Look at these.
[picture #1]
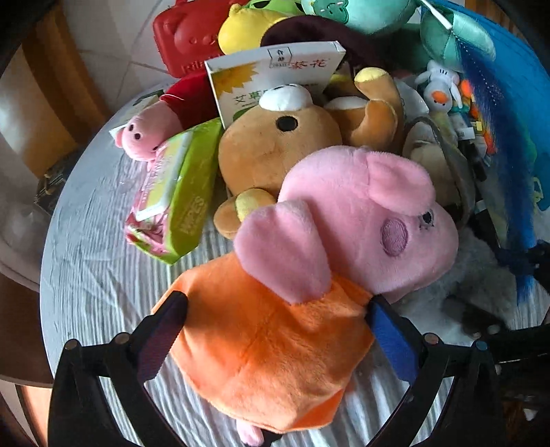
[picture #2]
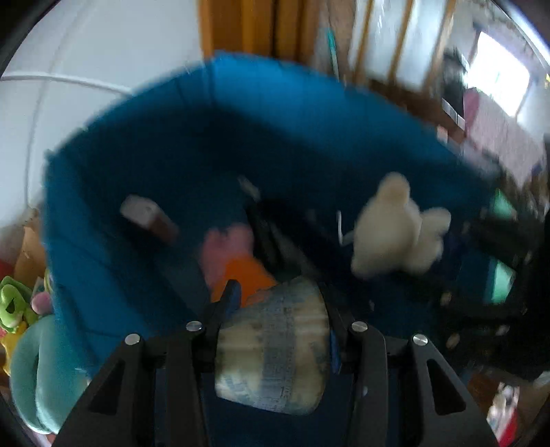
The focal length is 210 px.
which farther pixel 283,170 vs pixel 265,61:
pixel 283,170
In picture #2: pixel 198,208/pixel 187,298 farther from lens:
pixel 198,208
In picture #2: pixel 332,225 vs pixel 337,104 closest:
pixel 337,104
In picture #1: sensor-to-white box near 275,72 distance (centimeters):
13.4
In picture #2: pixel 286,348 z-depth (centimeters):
7.9
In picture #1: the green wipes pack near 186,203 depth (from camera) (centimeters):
16.1
